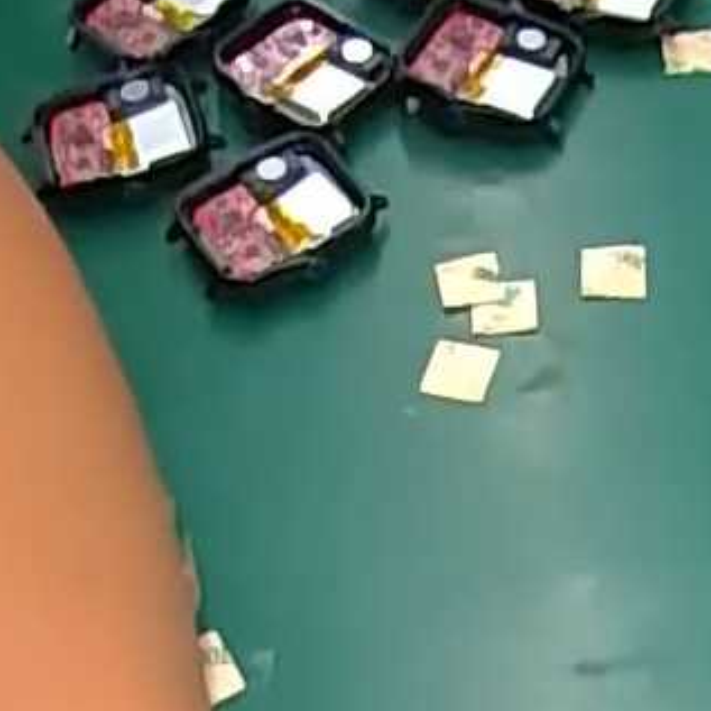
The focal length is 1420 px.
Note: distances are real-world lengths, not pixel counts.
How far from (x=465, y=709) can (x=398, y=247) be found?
124 millimetres

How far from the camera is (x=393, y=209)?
35.9 cm

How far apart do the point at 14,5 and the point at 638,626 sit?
0.827 feet

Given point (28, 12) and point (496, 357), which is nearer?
point (496, 357)

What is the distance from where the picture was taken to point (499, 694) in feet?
0.930

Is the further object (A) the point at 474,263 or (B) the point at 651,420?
(A) the point at 474,263

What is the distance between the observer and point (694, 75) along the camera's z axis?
37.5 centimetres

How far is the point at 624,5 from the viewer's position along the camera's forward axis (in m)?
0.379

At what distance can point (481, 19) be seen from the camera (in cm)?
38.0

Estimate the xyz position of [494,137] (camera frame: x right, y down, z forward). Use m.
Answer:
(0.036, -0.056, 0.366)

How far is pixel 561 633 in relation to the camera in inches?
11.31

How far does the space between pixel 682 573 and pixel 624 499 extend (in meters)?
0.020

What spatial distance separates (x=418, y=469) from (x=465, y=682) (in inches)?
2.07

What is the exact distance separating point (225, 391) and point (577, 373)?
0.082m

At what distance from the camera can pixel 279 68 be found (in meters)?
0.386

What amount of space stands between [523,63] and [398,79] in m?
0.033

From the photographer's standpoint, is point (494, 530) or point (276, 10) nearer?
point (494, 530)

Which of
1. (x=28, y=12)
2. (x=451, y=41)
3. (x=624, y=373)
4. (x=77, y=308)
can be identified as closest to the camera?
(x=77, y=308)

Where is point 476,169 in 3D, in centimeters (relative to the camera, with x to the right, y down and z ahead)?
(3.1, -4.8, 36.6)

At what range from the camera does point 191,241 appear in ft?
1.172

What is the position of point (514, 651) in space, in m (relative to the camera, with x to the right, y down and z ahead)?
(0.032, 0.061, 0.287)

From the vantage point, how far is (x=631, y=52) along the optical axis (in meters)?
0.380

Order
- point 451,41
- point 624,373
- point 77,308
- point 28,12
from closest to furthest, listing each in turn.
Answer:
1. point 77,308
2. point 624,373
3. point 451,41
4. point 28,12
